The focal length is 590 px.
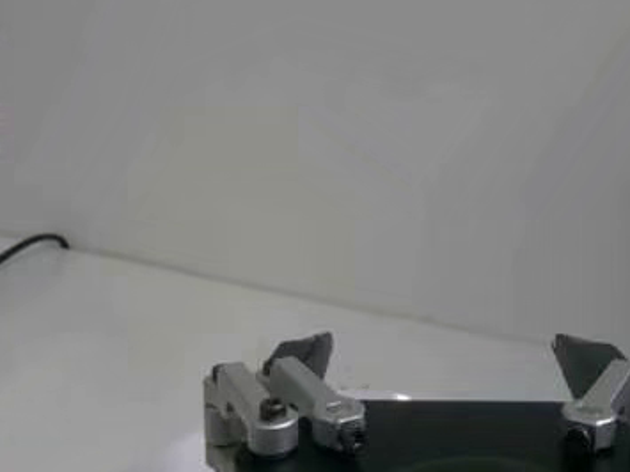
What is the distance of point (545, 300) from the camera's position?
541 millimetres

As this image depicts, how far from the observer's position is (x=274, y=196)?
0.590 metres

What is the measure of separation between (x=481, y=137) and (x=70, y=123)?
0.409 m

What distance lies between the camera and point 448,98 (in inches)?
20.30

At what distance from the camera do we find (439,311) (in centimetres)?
57.4

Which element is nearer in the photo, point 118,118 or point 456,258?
point 456,258

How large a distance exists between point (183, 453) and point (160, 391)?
0.102m

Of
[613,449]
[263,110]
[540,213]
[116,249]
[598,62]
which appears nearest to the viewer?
[613,449]

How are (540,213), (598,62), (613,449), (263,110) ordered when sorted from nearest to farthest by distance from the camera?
(613,449) → (598,62) → (540,213) → (263,110)

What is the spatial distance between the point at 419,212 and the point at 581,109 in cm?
17.4

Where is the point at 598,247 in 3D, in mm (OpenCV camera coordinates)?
(263, 11, 512)

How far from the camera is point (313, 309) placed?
1.905 ft

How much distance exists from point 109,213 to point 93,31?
0.180 m

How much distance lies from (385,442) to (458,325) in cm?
44.5

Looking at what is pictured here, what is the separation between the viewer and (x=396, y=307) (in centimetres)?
58.5

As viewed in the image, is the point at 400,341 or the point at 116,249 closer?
the point at 400,341

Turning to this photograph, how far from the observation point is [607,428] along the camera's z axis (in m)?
0.138

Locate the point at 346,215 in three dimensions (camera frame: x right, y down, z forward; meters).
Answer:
(0.033, -0.020, 0.574)

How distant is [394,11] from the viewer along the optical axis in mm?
509

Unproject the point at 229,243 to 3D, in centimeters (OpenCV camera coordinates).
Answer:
(-8.3, 0.7, 61.8)

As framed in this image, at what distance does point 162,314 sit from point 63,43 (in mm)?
288

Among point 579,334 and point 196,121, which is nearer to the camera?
point 579,334

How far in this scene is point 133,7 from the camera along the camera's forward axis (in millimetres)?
580
